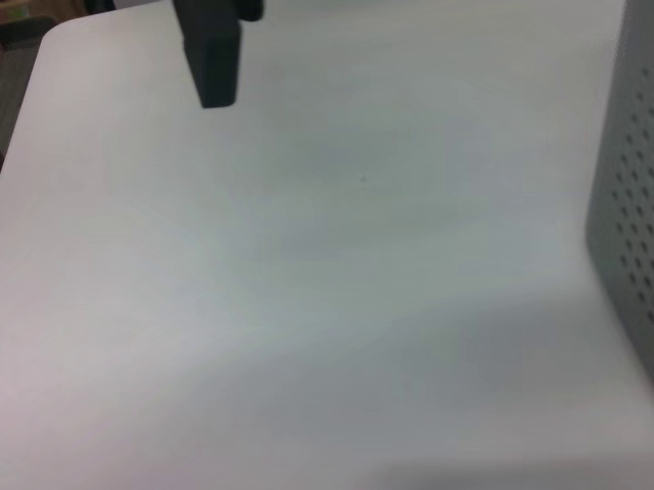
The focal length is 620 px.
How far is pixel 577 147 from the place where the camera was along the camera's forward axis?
1.237 ft

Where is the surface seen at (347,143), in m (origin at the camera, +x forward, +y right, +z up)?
(0.411, 0.010, 0.070)

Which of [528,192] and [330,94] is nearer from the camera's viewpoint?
[528,192]

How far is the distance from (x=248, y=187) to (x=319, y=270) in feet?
0.29

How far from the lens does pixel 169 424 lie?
0.29 meters

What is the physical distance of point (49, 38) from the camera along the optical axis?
22.60 inches

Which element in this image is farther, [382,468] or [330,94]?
[330,94]

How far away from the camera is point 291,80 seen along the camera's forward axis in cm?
47.1

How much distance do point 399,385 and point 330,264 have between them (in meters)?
0.08

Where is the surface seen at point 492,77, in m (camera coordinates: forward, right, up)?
(0.436, 0.111, 0.120)

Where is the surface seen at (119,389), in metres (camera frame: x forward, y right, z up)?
(0.308, -0.106, -0.070)

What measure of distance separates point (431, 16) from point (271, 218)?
242 mm

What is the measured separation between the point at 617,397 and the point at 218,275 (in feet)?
0.69

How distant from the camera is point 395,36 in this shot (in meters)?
0.49

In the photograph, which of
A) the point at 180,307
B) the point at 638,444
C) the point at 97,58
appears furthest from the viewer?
the point at 97,58

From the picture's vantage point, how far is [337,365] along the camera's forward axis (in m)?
0.30

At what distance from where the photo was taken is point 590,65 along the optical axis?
42.9cm

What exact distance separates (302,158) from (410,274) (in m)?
0.12

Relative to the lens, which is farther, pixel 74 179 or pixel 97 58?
pixel 97 58

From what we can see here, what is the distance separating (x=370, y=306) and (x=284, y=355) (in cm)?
5.1

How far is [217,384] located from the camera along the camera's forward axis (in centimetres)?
30.2

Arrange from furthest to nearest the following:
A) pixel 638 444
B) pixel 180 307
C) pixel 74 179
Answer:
pixel 74 179, pixel 180 307, pixel 638 444

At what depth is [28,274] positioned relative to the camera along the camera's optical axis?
37.3 cm
